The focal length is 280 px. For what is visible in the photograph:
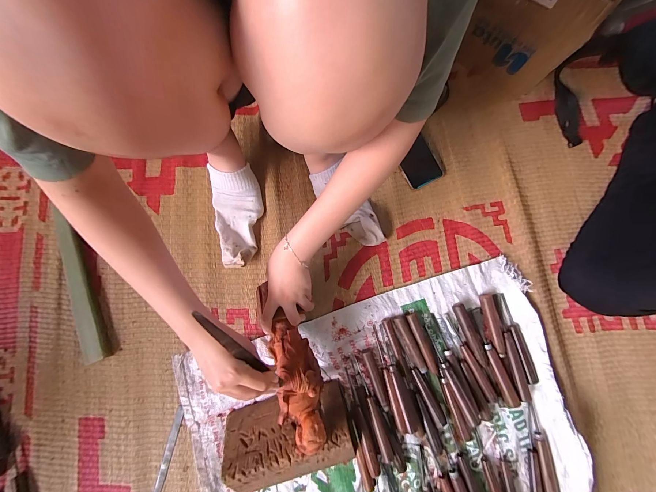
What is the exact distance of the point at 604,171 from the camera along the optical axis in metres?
0.590

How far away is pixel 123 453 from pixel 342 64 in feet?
2.254

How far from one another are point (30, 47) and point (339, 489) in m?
0.642

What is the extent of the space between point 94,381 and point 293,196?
51.2cm

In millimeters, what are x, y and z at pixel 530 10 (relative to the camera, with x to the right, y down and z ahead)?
(336, -391, 459)

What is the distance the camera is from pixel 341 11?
0.416ft

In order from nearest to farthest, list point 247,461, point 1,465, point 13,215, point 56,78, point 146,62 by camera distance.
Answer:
1. point 56,78
2. point 146,62
3. point 247,461
4. point 1,465
5. point 13,215

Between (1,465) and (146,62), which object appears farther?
(1,465)

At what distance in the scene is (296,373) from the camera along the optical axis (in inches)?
16.63

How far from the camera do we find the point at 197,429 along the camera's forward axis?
487mm

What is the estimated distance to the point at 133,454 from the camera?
49.0 centimetres

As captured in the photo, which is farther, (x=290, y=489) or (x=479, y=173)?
(x=479, y=173)

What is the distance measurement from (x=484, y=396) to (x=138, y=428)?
0.629 m

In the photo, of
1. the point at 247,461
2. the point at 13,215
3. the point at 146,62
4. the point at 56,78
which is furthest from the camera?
the point at 13,215

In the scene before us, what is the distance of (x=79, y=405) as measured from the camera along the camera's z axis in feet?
1.666

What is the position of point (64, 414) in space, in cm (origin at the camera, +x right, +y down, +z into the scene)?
(-47.8, 30.5, 50.2)

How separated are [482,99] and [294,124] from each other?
2.058 feet

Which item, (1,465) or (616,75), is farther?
(616,75)

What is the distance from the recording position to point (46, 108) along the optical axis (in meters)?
0.136

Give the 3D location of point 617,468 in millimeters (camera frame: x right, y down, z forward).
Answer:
(517, 397, 494)

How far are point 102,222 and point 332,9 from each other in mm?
311

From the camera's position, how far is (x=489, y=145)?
59.9 centimetres

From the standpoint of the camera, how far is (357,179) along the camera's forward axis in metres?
0.348
